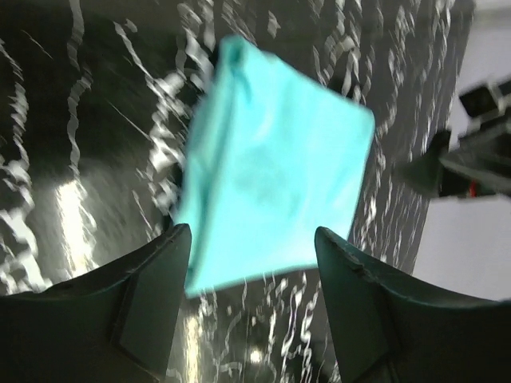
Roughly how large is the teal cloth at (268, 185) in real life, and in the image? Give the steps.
Physical span ≈ 19.4 cm
Opposite edges: (246, 279), (296, 71)
Span in pixels = √((296 - 246)² + (279 - 71)²) = 214 px
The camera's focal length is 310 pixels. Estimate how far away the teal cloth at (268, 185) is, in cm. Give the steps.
Distance from the camera = focal length · physical span / span in pixels = 310 · 19.4 / 214 = 28.1 cm
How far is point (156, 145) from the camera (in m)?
0.230
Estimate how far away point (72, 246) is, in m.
0.209
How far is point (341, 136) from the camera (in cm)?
34.4
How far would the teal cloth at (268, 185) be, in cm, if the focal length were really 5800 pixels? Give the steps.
Distance from the camera = focal length · physical span / span in pixels = 5800 · 19.4 / 214 = 525.8 cm
